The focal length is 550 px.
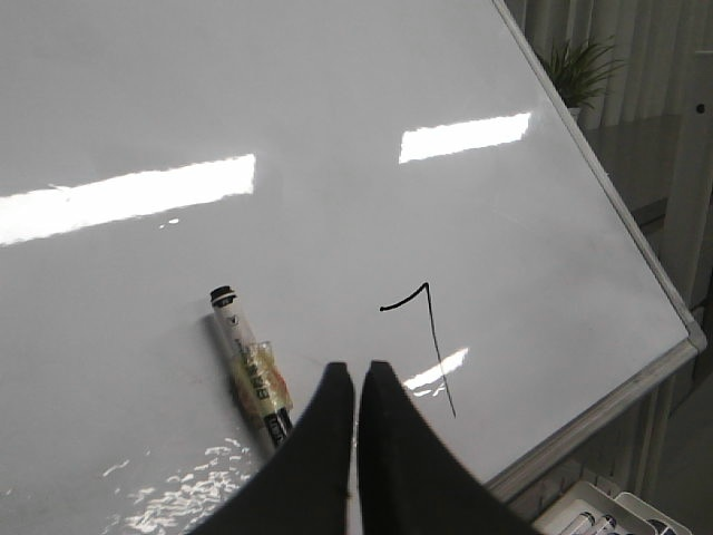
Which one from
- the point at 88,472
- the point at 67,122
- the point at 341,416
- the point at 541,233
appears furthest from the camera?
the point at 541,233

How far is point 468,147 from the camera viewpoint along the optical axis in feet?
1.793

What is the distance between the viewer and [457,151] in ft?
1.756

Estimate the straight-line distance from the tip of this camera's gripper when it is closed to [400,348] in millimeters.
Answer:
299

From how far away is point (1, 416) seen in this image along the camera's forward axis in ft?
0.896

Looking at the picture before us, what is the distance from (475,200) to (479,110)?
116mm

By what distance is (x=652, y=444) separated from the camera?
69.8cm

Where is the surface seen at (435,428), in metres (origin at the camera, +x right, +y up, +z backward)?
(0.056, -0.132, -0.397)

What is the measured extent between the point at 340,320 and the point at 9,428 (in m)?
0.203

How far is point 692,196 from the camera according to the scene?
1.991ft

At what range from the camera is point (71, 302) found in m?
0.310

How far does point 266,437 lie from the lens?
0.335 metres

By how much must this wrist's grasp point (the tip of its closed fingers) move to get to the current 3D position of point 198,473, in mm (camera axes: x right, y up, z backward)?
(-88, -94, -192)

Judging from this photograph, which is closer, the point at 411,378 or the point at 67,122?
the point at 67,122

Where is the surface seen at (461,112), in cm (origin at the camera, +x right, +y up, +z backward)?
(10.7, 13.6, -56.2)

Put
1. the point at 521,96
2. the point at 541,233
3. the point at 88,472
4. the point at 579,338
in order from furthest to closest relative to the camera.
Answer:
the point at 521,96 → the point at 541,233 → the point at 579,338 → the point at 88,472

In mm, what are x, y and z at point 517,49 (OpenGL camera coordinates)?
(193, 235, -665)

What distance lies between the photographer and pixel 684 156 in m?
0.601

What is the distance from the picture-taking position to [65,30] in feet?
1.228

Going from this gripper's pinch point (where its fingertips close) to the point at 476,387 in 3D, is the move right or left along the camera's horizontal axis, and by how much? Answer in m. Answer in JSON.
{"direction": "right", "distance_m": 0.094}

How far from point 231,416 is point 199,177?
0.531 ft

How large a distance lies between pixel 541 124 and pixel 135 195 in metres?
0.458

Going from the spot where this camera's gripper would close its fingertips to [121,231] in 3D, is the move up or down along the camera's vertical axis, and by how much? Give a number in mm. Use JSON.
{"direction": "up", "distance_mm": 42}

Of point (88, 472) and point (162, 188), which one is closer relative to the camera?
point (88, 472)

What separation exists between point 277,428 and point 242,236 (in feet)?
0.439

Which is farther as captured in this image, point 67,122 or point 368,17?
point 368,17

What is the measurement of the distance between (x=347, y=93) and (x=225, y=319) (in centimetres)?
25.3
